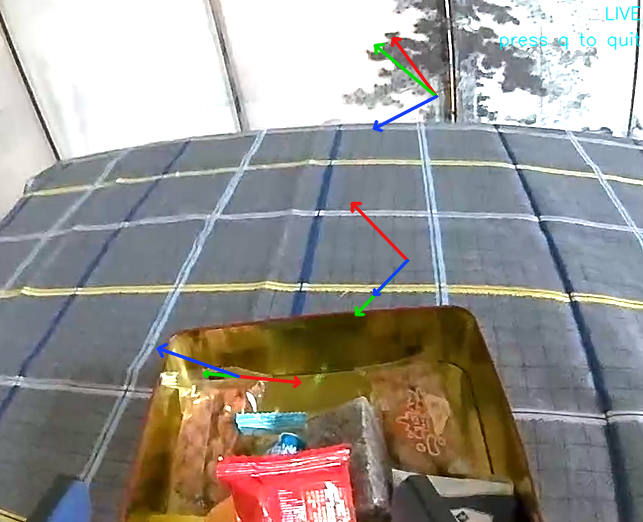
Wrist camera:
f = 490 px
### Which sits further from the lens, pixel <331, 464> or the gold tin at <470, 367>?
gold tin at <470, 367>

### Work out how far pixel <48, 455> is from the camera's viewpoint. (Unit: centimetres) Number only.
26.3

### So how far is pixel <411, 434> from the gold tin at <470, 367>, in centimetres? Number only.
6.0

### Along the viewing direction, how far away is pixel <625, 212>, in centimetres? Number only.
43.7

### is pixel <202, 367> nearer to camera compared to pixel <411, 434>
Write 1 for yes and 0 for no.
0

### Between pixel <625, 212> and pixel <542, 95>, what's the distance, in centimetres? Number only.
71.0

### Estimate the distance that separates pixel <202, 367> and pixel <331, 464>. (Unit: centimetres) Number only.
12.2

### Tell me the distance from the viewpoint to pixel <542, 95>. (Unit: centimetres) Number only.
102.5

